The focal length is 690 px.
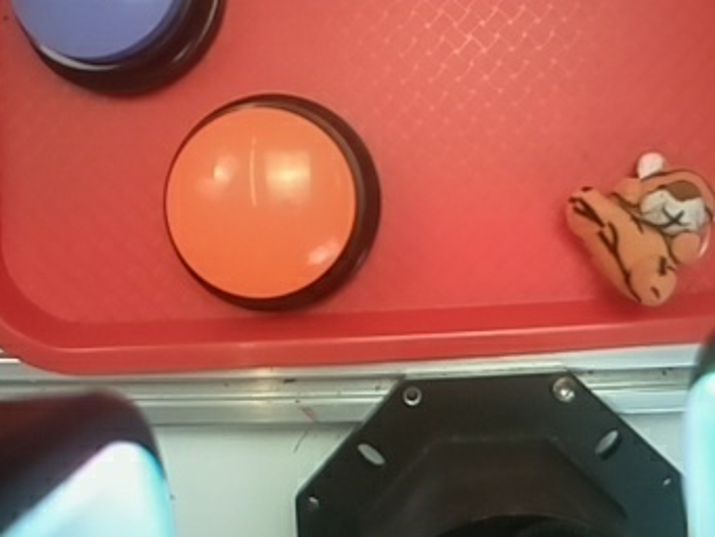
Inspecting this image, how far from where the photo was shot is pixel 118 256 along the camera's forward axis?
30.2 cm

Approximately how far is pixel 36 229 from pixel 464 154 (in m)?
0.185

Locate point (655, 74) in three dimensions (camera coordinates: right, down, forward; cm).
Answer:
(12.5, -8.1, 27.5)

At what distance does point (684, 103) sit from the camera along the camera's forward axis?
0.275m

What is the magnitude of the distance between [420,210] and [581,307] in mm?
78

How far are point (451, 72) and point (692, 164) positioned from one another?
0.109 m

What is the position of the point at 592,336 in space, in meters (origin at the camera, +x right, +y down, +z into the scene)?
(0.092, 0.028, 0.270)

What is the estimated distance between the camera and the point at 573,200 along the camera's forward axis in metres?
0.263

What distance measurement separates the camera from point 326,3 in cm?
28.8

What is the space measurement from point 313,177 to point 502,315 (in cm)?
9.5

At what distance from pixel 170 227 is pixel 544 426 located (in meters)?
0.161

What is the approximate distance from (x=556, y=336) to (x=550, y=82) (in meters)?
0.105

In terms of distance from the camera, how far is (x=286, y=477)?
0.305m

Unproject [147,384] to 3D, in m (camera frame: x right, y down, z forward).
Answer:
(-0.088, 0.049, 0.306)

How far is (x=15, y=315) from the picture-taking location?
299mm

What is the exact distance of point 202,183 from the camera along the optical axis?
0.259 metres

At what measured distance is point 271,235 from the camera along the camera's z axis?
0.854 feet

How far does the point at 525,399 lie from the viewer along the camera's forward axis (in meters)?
0.273
